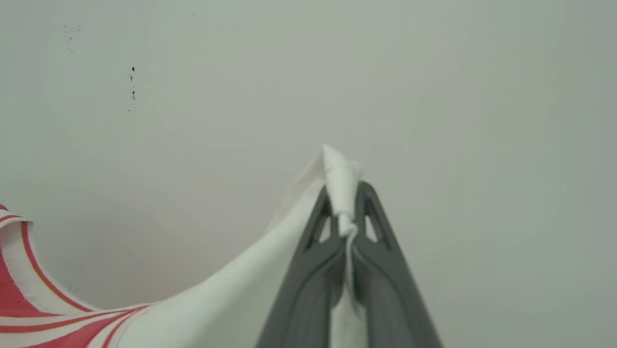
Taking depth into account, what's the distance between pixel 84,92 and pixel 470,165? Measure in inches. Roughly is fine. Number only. 17
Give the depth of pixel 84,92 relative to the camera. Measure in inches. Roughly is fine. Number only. 18
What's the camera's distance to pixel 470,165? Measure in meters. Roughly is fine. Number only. 0.35
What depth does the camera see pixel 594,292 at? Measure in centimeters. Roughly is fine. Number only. 33
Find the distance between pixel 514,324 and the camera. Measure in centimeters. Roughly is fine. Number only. 35
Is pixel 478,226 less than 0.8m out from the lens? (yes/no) Yes
